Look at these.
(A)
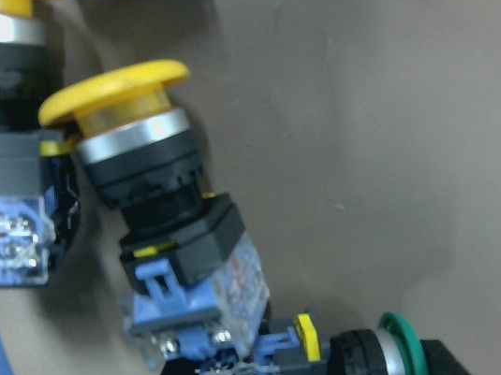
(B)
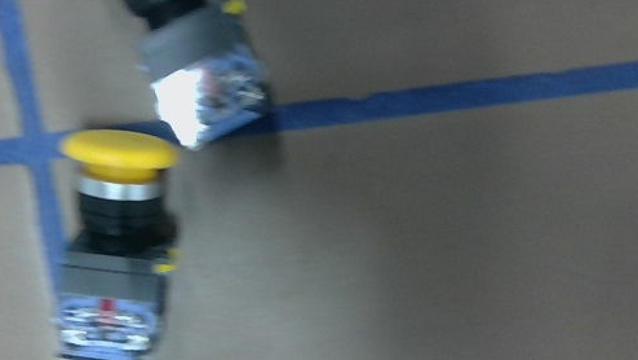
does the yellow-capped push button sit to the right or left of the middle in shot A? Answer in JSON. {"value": "left"}
